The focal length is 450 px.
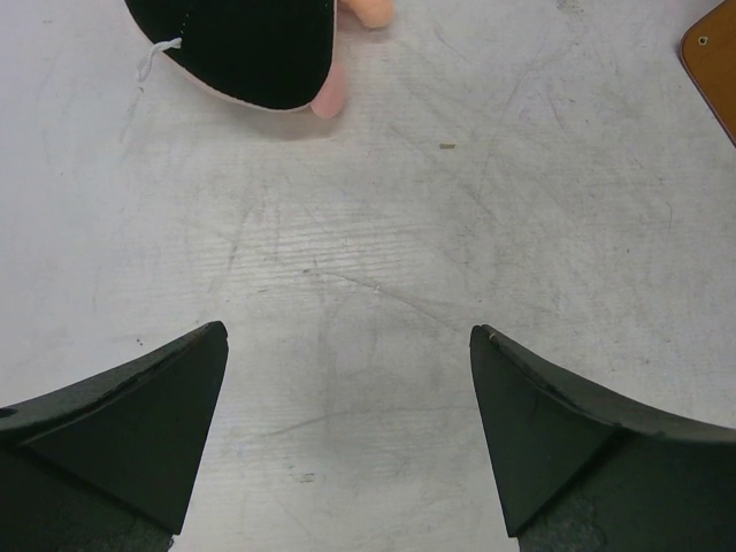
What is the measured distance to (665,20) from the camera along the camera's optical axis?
0.31 m

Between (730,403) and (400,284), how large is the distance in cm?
23.4

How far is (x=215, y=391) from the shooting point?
0.462 feet

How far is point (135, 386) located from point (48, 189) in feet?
0.85

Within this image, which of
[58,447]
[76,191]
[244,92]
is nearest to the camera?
[58,447]

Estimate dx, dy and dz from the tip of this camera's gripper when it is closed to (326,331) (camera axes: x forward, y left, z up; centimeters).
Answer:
(13.9, 2.0, -1.5)

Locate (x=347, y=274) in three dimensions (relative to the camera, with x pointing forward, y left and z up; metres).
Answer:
(0.290, 0.011, 0.004)

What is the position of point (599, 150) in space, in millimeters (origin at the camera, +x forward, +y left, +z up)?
(300, -157, 88)

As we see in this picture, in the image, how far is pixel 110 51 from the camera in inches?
11.35

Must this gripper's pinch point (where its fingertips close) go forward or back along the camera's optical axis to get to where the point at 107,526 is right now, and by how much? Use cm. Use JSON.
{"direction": "back", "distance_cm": 6.7}

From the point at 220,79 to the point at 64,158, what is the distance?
0.13m

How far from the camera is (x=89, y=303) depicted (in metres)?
0.28

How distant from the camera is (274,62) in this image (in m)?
0.23

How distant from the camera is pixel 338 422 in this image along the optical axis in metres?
0.29

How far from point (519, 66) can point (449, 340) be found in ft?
0.62

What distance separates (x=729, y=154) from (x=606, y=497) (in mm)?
340

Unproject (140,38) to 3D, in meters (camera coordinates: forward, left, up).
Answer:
(0.289, 0.145, 0.157)

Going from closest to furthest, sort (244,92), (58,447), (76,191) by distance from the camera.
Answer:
(58,447), (244,92), (76,191)

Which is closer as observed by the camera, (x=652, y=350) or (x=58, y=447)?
(x=58, y=447)

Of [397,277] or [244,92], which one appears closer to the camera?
[244,92]

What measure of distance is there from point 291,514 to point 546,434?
0.24 m

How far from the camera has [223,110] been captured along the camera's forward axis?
29.0 cm

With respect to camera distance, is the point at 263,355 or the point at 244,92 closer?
the point at 244,92

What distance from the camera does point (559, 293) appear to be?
0.969 feet

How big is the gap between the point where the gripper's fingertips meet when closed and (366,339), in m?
0.14

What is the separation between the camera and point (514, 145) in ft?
0.98

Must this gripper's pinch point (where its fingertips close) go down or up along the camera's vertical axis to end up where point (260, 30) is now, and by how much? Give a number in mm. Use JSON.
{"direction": "up", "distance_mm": 137}
